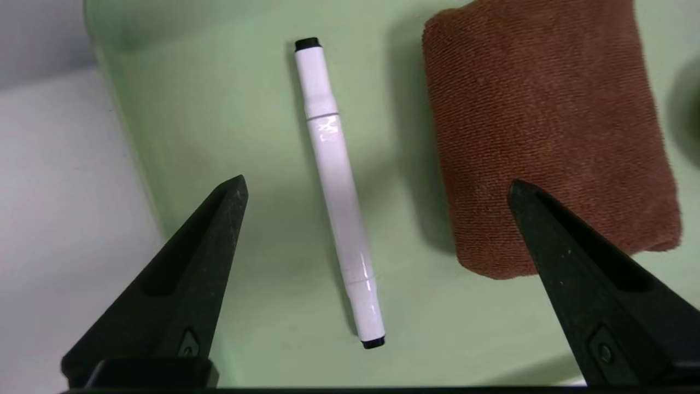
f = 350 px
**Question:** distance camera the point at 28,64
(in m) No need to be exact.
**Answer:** 0.17

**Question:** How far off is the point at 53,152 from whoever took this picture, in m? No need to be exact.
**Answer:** 0.17

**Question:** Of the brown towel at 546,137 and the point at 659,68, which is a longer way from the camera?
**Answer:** point at 659,68

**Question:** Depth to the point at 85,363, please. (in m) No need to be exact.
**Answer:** 0.06

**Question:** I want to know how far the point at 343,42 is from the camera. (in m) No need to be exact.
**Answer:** 0.18

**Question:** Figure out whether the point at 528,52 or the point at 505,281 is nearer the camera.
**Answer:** point at 528,52

